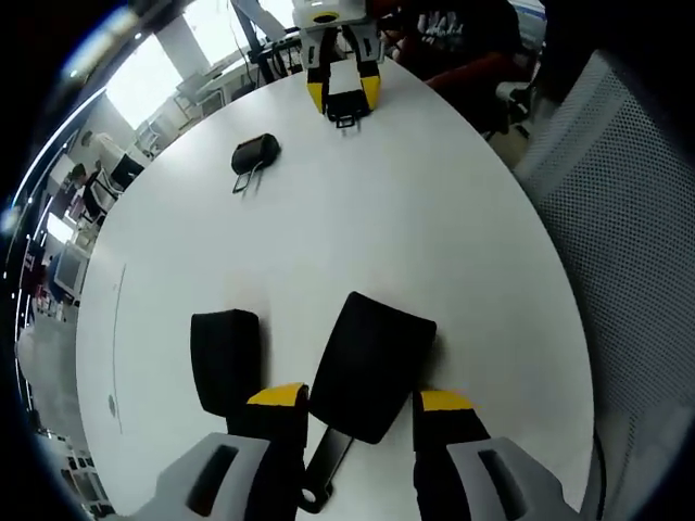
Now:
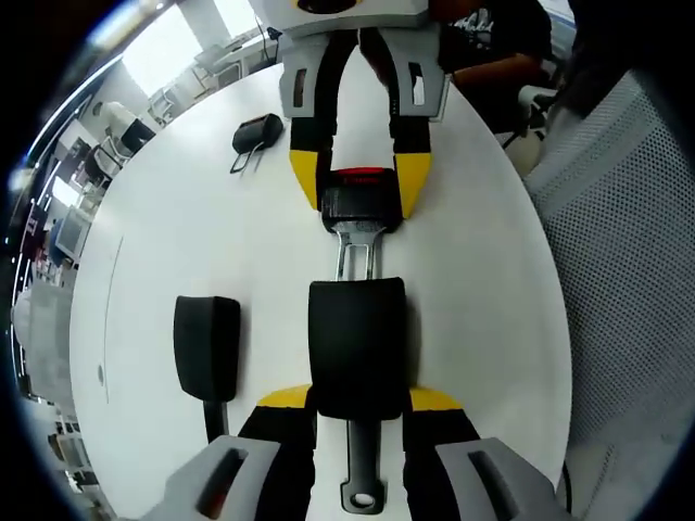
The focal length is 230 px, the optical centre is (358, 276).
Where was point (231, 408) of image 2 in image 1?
hidden
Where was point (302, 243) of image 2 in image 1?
[314, 252]
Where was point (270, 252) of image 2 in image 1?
[283, 264]
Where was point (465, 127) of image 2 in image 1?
[452, 129]
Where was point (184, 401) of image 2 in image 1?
[204, 422]
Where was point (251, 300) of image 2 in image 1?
[270, 312]
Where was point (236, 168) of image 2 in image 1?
[238, 188]
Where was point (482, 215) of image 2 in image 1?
[480, 207]
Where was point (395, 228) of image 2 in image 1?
moved
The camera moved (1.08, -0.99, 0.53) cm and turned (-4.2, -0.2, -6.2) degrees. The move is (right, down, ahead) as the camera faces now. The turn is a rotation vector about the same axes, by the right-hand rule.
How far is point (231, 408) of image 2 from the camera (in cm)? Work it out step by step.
Match in image 1: hidden, so can't triangulate
Estimated depth ~ 13.1 cm
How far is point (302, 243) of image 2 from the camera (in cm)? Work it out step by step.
Match in image 1: (314, 252)
Lens distortion: small
Corrected for the turn = (314, 252) rotated by (4.2, 0.2, 6.2) degrees = (318, 230)
Shift in x = 318 - 302 = 16 px
Pixels from centre = 318 - 358 = -40 px
Depth = (focal length * move right - pixels from centre * move ahead) / shift = (230 * 1.08 - (-40) * 0.53) / 16 = (248.4 - (-21.2)) / 16 = 269.6 / 16 = 16.9 cm
